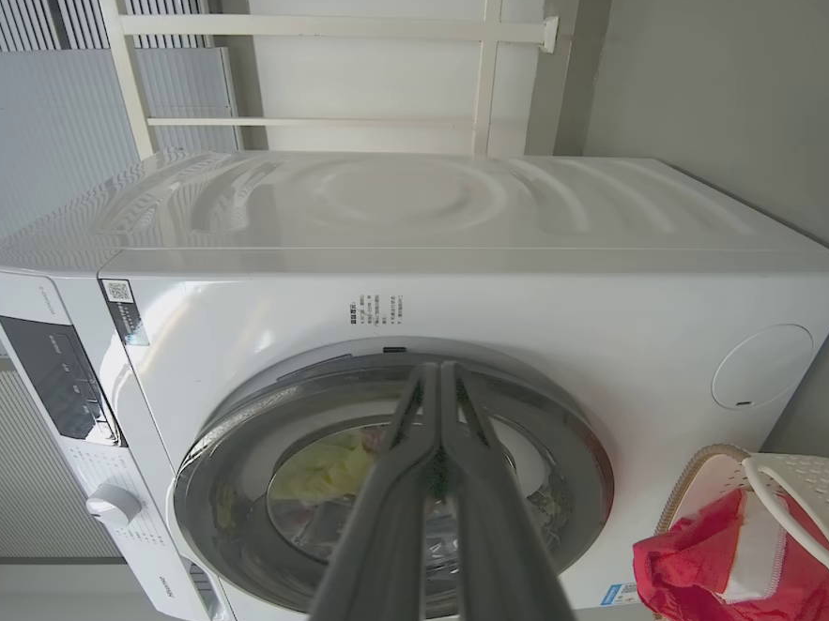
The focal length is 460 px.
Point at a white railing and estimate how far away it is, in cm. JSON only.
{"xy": [486, 32], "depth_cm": 97.5}
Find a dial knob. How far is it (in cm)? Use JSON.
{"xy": [111, 503], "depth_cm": 47.0}
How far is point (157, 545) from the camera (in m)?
0.53
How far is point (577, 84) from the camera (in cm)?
97.9
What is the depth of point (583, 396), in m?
0.43
